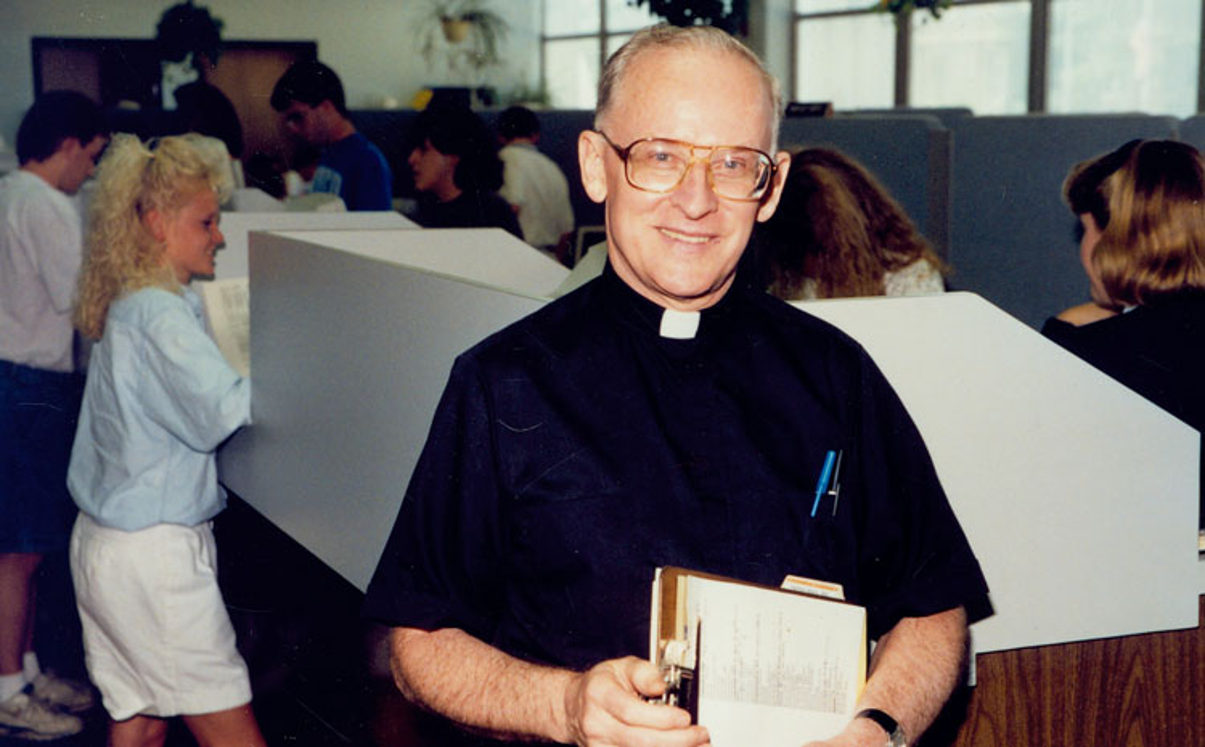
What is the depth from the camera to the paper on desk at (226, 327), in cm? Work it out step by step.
Opposite edges: (236, 277), (242, 376)
Real size across the view ≈ 20.7 cm
Size in the image = √((242 - 236)² + (376 - 277)²) = 99 px
Focal length ≈ 1310 px
Distance = focal length · real size / size in the image = 1310 · 20.7 / 99 = 273.9 cm
